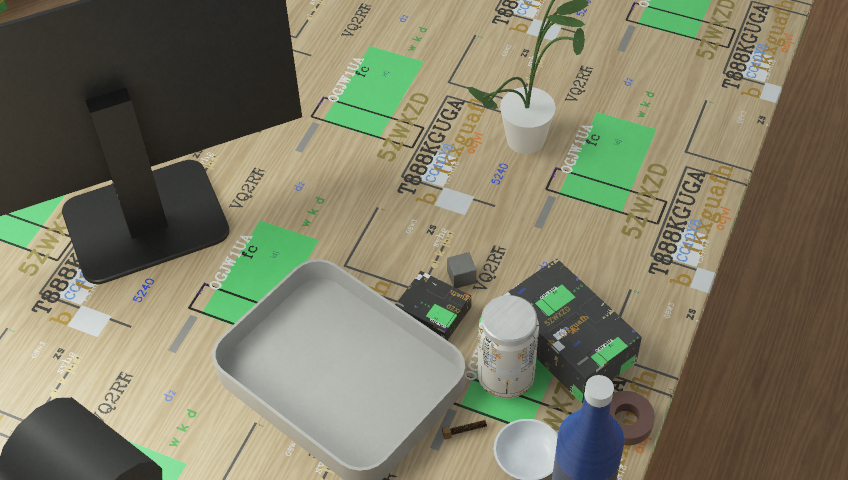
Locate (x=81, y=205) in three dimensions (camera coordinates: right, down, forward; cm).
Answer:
(-51.0, -5.1, 192.6)

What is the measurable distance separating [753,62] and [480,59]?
44.1cm

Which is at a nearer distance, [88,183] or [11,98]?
[11,98]

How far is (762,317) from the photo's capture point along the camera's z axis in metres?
2.65

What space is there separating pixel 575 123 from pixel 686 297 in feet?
1.17

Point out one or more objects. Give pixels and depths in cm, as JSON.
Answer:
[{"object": "cube", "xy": [461, 270], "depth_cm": 181.2}]

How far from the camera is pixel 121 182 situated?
1.79 m

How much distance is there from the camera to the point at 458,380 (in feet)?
5.56

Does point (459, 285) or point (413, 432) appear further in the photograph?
point (459, 285)

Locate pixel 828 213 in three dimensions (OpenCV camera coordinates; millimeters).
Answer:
(879, -58, 2811)

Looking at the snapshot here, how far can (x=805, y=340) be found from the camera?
8.589 ft

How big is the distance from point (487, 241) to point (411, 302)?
169mm

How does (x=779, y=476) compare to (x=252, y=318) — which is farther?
(x=779, y=476)

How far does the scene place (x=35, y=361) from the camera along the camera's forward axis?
177.6cm

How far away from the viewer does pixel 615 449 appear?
57.31 inches

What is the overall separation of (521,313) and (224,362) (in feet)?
1.39

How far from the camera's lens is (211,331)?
1.80m

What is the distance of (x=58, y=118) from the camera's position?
5.550 ft
